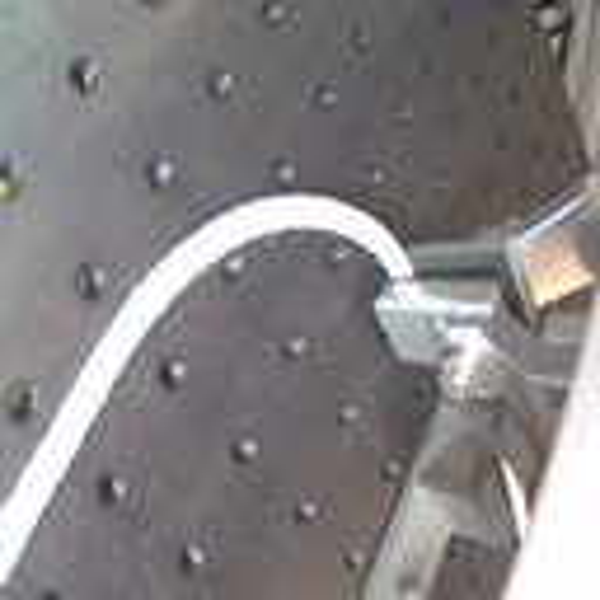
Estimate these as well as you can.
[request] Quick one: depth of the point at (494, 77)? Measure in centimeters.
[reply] 19.6 cm.
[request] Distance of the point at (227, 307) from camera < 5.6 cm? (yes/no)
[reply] No.
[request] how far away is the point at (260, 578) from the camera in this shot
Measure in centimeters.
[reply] 12.0 cm.
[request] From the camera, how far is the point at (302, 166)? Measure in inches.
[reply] 5.1 in.
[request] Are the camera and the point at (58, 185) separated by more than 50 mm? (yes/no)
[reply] Yes.
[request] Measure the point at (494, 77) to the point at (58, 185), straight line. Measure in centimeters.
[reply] 17.9 cm.
